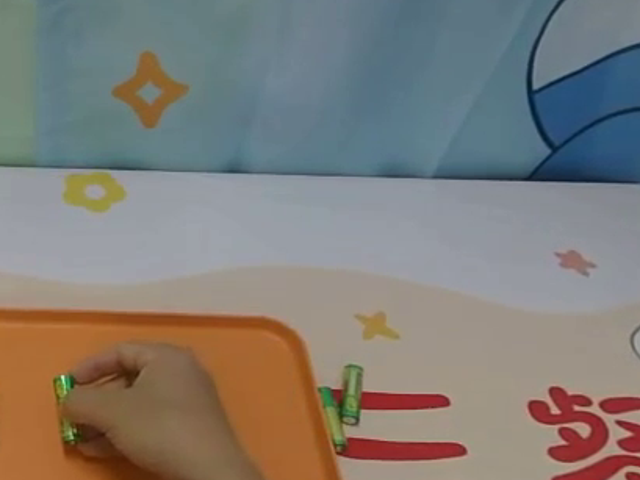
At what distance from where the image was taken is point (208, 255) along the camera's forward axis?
649 mm

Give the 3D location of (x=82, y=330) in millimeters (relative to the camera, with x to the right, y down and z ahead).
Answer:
(-169, 76, 552)

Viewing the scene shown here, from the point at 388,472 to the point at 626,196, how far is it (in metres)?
0.434

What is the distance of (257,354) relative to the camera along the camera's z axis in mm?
573

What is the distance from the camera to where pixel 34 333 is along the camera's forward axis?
0.535 meters

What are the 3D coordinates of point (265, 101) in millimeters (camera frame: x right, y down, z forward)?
(-45, -132, 681)

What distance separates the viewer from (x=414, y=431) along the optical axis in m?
0.586

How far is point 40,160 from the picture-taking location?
2.182ft

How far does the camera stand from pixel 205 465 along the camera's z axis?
407 mm

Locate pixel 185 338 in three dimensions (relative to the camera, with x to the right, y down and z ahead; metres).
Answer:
(-0.095, 0.081, 0.568)

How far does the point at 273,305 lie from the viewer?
0.630 meters

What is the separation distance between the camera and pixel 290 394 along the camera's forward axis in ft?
1.840

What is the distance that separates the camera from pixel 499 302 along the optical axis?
69.9 cm
